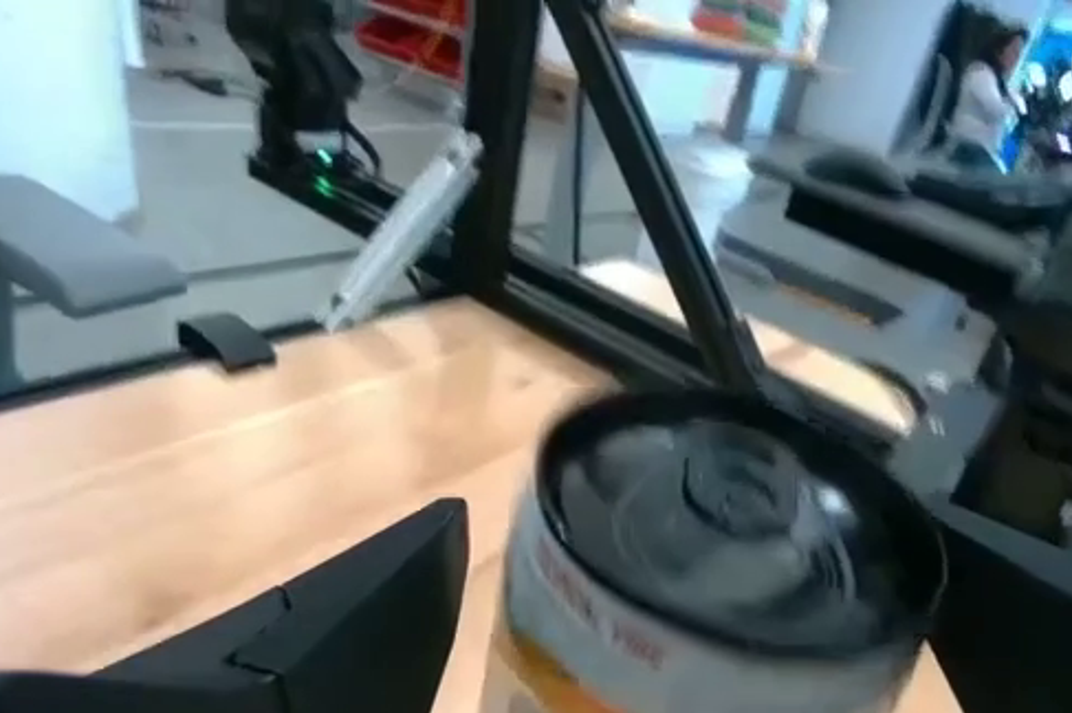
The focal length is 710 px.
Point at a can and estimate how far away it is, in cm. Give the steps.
Location: (727, 553)
Edge pixels: (502, 591), (941, 591)
Size in the image = 941 - 502 = 439 px
Actual size ≈ 5.4 cm
Depth = focal length * actual size / size in the image = 710 * 5.4 / 439 = 8.7 cm
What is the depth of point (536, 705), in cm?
8.7
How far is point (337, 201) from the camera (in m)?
0.575
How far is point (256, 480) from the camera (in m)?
0.298
